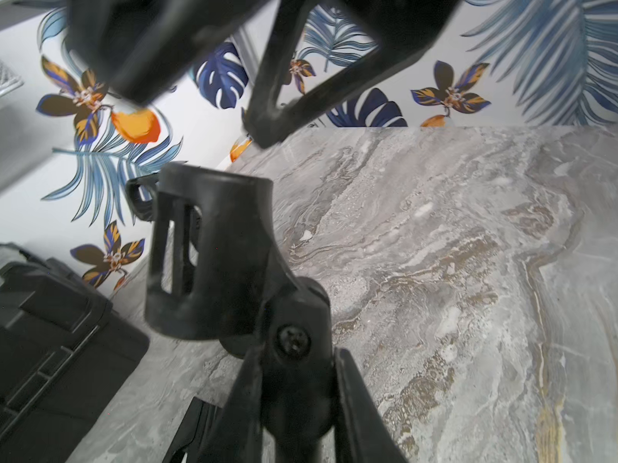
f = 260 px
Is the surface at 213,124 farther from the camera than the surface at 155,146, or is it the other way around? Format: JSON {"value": "surface at 213,124"}
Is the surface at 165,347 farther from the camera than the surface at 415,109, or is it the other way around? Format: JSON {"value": "surface at 415,109"}
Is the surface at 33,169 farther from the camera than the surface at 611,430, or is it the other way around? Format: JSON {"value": "surface at 33,169"}
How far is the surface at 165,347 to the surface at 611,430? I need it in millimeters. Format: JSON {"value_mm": 462}
